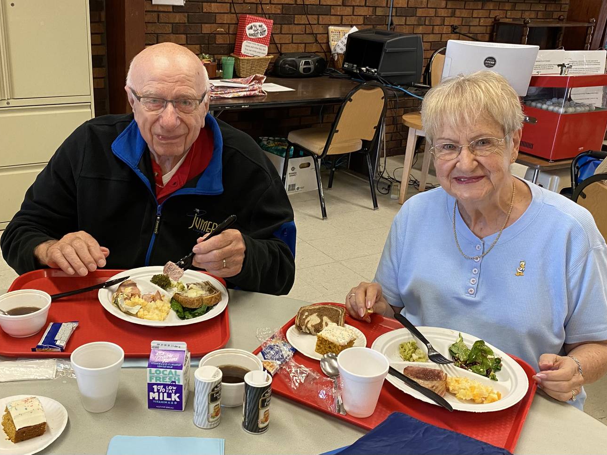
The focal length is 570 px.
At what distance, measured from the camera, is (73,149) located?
1654mm

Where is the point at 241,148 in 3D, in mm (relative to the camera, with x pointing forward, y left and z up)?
(1712, 186, 235)

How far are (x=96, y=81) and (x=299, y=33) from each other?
1.78 meters

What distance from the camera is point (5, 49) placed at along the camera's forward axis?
10.6 ft

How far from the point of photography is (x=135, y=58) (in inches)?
62.7

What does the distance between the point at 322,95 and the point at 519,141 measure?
2.78m

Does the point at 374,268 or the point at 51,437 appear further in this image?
the point at 374,268

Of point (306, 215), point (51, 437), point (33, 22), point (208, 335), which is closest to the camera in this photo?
point (51, 437)

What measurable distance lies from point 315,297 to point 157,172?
1589 millimetres

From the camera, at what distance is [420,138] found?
531cm

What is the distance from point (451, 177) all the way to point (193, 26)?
353cm

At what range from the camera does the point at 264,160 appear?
1.75 meters

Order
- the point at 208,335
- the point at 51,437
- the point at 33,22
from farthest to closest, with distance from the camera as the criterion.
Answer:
the point at 33,22
the point at 208,335
the point at 51,437

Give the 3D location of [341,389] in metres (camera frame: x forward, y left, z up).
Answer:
(1.08, -0.07, -0.30)

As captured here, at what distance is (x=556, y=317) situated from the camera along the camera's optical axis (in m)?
1.37

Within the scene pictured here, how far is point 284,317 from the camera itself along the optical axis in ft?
4.57

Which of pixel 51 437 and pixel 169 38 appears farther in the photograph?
pixel 169 38

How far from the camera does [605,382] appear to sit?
254cm

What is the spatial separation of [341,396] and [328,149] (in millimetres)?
3143

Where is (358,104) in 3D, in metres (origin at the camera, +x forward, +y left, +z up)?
(4.03, -0.38, 0.86)

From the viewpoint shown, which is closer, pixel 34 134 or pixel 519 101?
pixel 519 101

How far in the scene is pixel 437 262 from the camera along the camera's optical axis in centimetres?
148

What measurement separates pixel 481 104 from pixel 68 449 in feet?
3.61
